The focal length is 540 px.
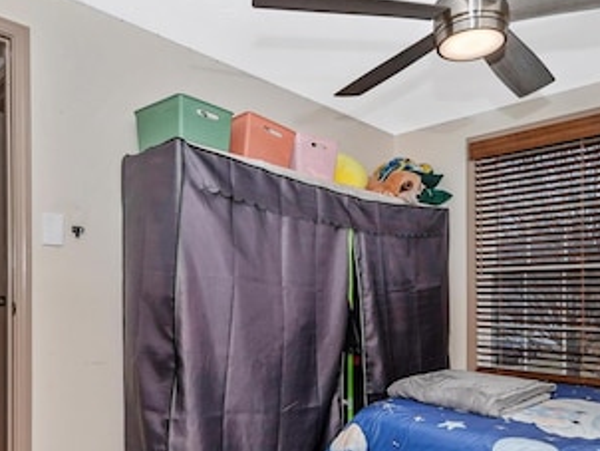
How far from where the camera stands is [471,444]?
1950 mm

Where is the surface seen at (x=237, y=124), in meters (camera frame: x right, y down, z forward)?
(-0.29, -0.45, 2.60)

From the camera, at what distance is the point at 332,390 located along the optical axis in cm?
257

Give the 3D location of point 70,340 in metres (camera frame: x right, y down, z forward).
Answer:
(-0.98, 0.51, 2.28)

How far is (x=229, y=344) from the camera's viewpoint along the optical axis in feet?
7.17

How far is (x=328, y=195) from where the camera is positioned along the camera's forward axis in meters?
2.73

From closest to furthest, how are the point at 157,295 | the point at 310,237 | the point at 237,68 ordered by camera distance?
1. the point at 157,295
2. the point at 310,237
3. the point at 237,68

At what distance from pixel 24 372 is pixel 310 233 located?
137 cm

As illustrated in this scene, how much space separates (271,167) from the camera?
8.12 feet

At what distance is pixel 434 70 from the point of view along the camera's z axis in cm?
305

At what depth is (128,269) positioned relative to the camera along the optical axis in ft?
7.98

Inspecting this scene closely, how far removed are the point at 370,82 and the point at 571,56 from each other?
52.6 inches

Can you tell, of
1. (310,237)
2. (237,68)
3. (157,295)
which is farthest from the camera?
(237,68)

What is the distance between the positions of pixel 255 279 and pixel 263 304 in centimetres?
12

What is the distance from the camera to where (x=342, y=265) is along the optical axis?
8.94ft

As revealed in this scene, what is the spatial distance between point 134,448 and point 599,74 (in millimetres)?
3132

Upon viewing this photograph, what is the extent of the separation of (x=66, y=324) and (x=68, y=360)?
0.50ft

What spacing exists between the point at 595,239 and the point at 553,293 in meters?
0.39

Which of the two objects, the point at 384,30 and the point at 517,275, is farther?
the point at 517,275

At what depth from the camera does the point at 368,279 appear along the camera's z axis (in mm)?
2847

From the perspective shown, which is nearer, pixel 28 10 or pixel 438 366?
pixel 28 10

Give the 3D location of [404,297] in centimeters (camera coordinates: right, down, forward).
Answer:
(61, 43, 308)
